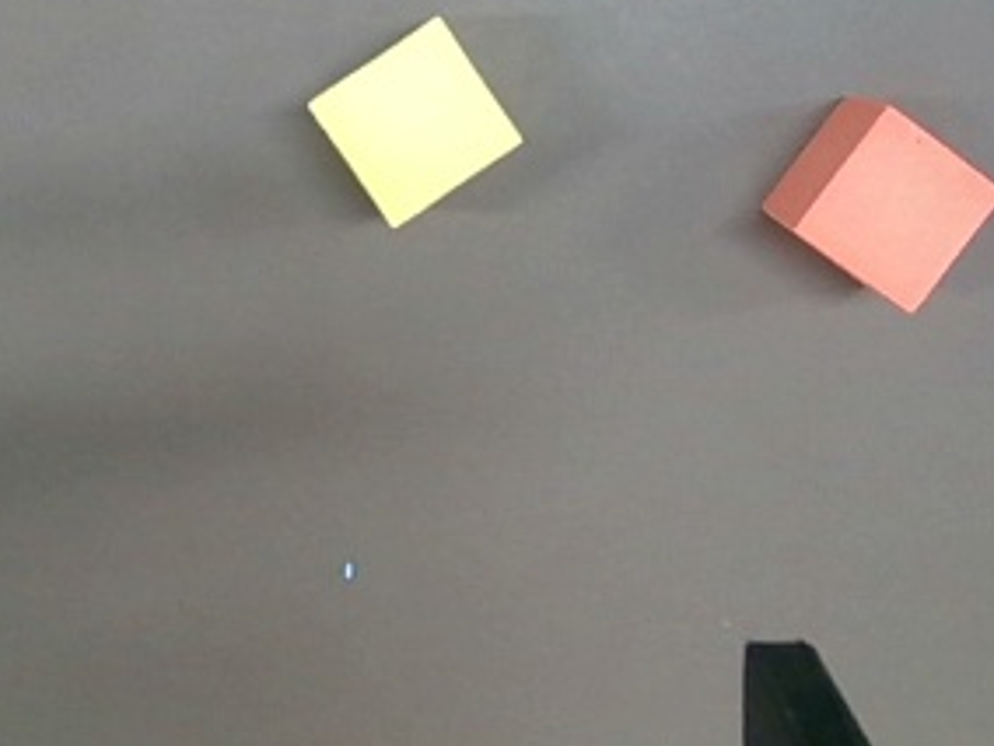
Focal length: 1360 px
open gripper how much for the orange cube? (in inches)
=> 2.9 in
Teleop here, how wide is the yellow block so I can set the jaws? (in inches)
=> 2.4 in
